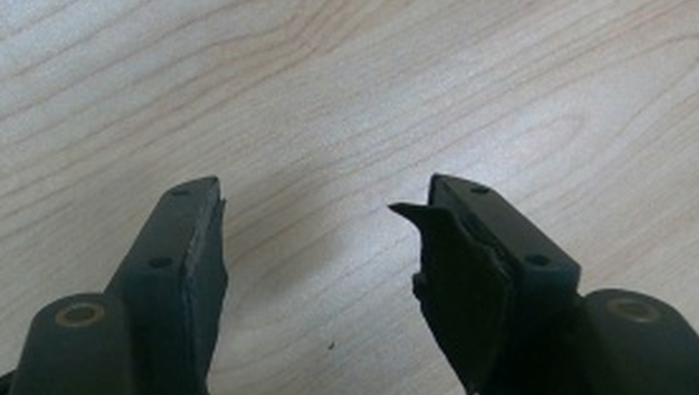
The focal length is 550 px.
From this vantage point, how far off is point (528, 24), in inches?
6 in
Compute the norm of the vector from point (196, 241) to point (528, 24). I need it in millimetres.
107 mm
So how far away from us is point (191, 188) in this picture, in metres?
0.10 m
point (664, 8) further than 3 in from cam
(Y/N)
Y
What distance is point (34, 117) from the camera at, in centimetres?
12 cm
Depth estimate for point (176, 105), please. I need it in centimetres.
12 cm
